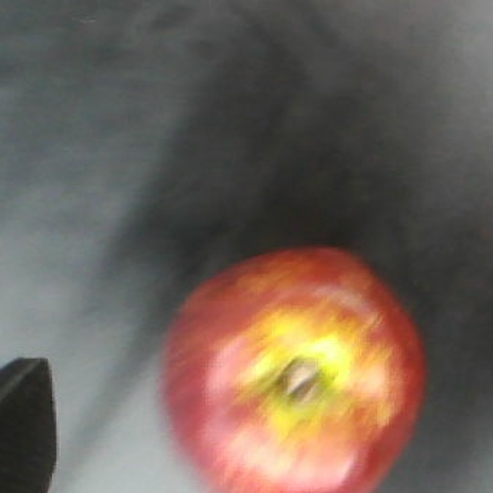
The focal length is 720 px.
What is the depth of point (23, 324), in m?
0.24
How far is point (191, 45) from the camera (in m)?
0.26
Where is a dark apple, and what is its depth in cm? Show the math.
Pixel: (294, 376)
Edges: (192, 460), (404, 312)
Apparent span = √((404 - 192)² + (460 - 312)²) = 259 px
Real span ≈ 6.7 cm
Depth = focal length · real span / apparent span = 720 · 6.7 / 259 = 18.6 cm
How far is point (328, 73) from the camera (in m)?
0.26
